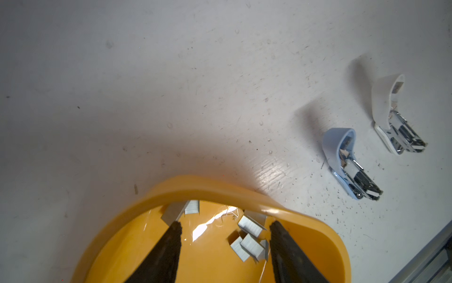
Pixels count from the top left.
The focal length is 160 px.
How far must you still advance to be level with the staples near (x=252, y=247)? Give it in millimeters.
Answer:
31
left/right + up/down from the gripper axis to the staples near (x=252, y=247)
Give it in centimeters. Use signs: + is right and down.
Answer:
2.8, 6.8
